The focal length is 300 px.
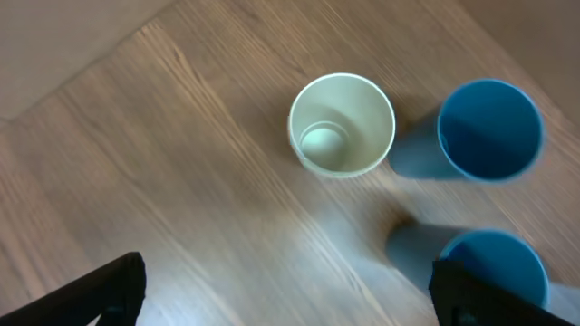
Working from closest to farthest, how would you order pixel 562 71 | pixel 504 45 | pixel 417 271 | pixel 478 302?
1. pixel 478 302
2. pixel 417 271
3. pixel 562 71
4. pixel 504 45

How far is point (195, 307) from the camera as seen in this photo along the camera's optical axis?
39.9 centimetres

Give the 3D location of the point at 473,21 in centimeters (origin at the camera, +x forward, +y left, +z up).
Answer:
(43.5, -27.2, 21.4)

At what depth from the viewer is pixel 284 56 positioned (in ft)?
1.422

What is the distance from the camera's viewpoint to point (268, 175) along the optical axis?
41.6 cm

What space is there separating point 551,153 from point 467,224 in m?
0.161

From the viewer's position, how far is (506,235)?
0.791ft

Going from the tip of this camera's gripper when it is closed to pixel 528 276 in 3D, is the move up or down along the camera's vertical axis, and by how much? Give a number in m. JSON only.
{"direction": "down", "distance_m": 0.062}

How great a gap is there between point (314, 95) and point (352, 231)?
0.681 feet

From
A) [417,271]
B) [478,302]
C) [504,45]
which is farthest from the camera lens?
[504,45]

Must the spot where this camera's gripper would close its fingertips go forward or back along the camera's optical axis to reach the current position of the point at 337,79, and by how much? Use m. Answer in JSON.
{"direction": "forward", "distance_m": 0.170}

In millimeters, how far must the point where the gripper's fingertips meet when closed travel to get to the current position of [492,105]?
279

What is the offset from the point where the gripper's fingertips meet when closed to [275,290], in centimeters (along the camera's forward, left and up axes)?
(30.5, 2.1, -13.8)

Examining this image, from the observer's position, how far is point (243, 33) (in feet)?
1.436

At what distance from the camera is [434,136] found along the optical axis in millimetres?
258

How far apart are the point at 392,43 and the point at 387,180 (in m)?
0.203

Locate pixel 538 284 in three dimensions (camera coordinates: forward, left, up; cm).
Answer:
(24.0, -20.4, -10.0)

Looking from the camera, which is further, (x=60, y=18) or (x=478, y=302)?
(x=60, y=18)

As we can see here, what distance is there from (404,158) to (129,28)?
0.437 meters

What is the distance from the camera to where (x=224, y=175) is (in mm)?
417

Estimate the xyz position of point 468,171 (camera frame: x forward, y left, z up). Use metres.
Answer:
(0.299, -0.182, -0.008)

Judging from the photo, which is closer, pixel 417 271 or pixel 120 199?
pixel 417 271

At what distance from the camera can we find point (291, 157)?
41.8 cm

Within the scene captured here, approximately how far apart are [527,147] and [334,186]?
22.1cm

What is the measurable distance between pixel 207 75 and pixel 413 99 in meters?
0.304

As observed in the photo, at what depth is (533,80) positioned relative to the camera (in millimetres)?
423

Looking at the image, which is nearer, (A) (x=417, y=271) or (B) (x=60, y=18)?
(A) (x=417, y=271)
